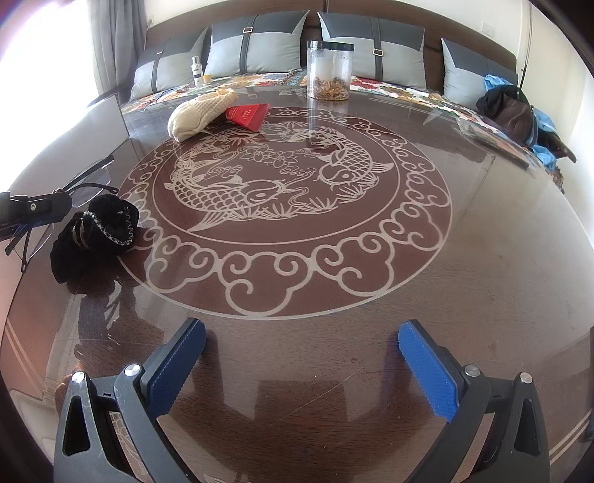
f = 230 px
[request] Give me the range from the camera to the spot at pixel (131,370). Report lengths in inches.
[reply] 2.4
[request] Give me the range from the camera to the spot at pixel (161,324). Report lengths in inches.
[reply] 4.5
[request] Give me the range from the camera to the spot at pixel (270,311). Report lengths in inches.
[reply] 4.8
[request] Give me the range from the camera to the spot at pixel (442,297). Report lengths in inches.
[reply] 4.9
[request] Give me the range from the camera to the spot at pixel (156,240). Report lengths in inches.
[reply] 6.0
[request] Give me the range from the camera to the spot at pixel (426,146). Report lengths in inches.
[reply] 9.8
